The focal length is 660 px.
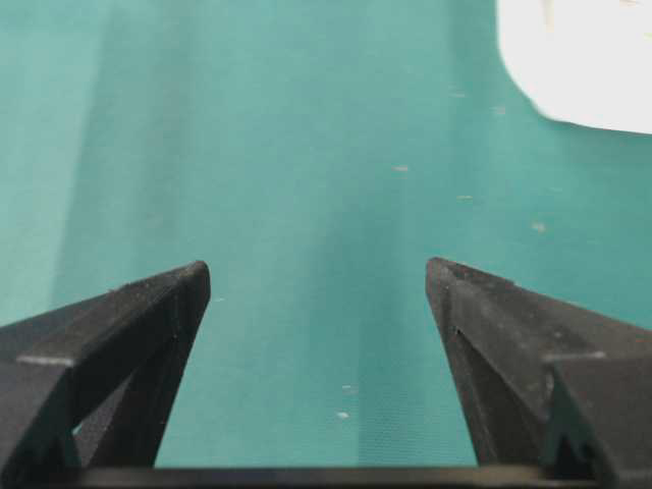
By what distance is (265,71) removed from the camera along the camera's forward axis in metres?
0.272

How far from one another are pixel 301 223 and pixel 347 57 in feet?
0.254

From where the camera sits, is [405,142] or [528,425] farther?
[405,142]

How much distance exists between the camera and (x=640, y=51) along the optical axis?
0.261m

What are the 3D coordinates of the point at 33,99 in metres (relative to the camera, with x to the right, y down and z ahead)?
(-0.115, -0.062, 0.264)

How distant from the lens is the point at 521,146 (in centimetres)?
26.4

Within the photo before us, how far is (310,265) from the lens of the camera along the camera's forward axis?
0.244 meters

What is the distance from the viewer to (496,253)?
24.8 cm

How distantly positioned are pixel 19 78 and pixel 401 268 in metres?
0.171

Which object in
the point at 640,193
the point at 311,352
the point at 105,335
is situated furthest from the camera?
the point at 640,193

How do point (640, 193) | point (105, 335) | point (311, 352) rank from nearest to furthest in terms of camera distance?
point (105, 335)
point (311, 352)
point (640, 193)

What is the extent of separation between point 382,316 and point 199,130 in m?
0.103

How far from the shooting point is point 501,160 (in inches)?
10.31

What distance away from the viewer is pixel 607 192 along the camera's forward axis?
10.19 inches

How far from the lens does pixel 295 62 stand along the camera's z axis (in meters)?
0.274

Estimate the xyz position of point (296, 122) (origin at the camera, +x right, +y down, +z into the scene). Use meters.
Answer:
(-0.010, -0.052, 0.264)

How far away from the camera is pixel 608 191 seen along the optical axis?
259 millimetres

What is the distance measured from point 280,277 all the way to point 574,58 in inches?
5.95

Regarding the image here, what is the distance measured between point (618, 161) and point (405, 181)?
8.7 cm

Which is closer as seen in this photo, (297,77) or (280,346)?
(280,346)

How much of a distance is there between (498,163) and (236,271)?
111 millimetres

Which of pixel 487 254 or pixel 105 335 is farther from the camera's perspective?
pixel 487 254

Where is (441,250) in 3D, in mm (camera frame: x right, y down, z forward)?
(45, -1, 248)
